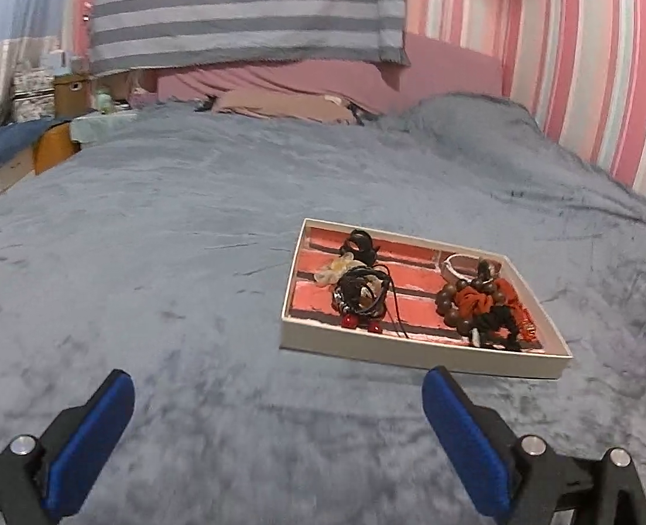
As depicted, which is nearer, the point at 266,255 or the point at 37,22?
the point at 266,255

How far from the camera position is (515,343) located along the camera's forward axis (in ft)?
1.233

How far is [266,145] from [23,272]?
796mm

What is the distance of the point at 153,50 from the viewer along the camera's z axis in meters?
1.532

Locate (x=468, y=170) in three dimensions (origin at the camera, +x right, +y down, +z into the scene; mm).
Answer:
(495, -306, 1122)

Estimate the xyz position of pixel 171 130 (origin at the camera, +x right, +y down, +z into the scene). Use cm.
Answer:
(-49.9, -44.7, 108.0)

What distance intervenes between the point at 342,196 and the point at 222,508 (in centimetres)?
62.0

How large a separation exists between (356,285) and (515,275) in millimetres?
277

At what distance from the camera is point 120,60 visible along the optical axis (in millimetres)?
1524

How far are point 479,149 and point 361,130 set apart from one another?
0.509 m

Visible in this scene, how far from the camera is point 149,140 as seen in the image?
3.153ft

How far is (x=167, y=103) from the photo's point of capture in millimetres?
1543

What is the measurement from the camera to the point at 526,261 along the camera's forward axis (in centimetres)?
60.2

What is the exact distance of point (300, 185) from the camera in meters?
0.751

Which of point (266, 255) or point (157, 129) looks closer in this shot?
point (266, 255)

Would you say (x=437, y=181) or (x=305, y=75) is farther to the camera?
(x=305, y=75)

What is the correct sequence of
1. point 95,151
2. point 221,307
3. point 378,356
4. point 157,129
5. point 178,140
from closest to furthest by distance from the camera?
point 378,356 < point 221,307 < point 95,151 < point 178,140 < point 157,129

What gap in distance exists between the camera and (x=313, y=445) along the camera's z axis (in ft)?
0.821

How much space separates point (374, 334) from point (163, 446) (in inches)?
7.97

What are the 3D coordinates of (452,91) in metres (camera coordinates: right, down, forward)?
(0.773, -0.972, 1.828)

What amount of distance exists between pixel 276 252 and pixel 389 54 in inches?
63.64

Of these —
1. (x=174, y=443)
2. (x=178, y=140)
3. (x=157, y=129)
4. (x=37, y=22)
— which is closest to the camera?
(x=174, y=443)

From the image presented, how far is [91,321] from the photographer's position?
0.313m
